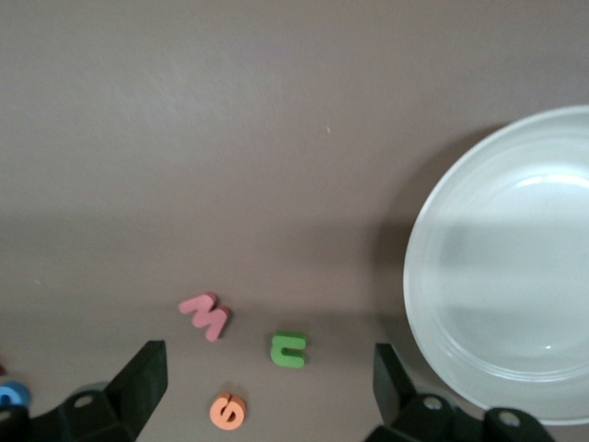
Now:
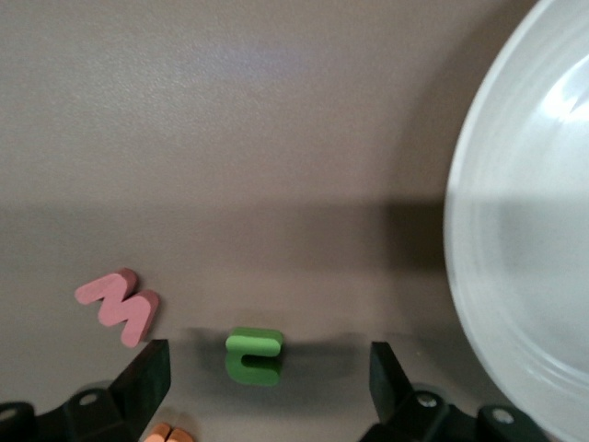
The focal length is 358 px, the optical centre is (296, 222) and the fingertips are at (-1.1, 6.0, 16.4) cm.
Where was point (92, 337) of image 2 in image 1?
[188, 335]
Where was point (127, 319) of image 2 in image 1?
[210, 323]
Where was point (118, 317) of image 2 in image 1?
[205, 322]
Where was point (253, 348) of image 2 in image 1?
[288, 343]
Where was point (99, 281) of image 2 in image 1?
[194, 299]
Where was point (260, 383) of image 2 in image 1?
[292, 365]
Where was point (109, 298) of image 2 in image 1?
[200, 310]
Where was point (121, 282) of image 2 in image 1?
[208, 300]
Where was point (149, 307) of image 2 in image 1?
[225, 316]
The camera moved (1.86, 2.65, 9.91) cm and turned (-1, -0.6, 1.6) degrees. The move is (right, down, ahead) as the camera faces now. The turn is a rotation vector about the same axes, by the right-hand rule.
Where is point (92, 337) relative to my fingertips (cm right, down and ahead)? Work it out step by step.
In image 1: (188, 335)
Lens distortion: small
With the camera's turn undone = (188, 335) rotated by (1, 0.6, -1.6) degrees = (196, 331)
Parallax in x = 196 − 92 = 104 px
Pixels from centre = 196 − 296 = -100 px
Depth = (focal length × move right − pixels from centre × move ahead) / parallax = (358 × 1.86 − (-100) × 9.91) / 104 = (665.88 − (-991)) / 104 = 1656.88 / 104 = 15.9 cm
Right of the camera ≈ -9.2 cm
Down from the camera ≈ 5.2 cm
Offset = (right, down, depth) − fingertips = (-9.2, 5.2, 15.9) − (-1.1, 6.0, 16.4) = (-8.1, -0.8, -0.5) cm
Would closing now pinch that exact spot? no
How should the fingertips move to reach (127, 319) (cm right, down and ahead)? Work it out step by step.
In image 1: (210, 323)
Lens distortion: small
With the camera's turn undone = (210, 323) rotated by (1, 0.6, -1.6) degrees = (217, 318)
Parallax in x = 217 − 127 = 90 px
Pixels from centre = 217 − 296 = -79 px
Depth = (focal length × move right − pixels from centre × move ahead) / parallax = (358 × 1.86 − (-79) × 9.91) / 90 = (665.88 − (-782.89)) / 90 = 1448.77 / 90 = 16.1 cm
Right of the camera = (x − centre x) × depth / focal length = (127 − 296) × 16.1 / 358 = -7.6 cm
Down from the camera = (y − centre y) × depth / focal length = (319 − 222) × 16.1 / 358 = 4.4 cm
Offset = (right, down, depth) − fingertips = (-7.6, 4.4, 16.1) − (-1.1, 6.0, 16.4) = (-6.5, -1.6, -0.3) cm
Would closing now pinch that exact spot? no
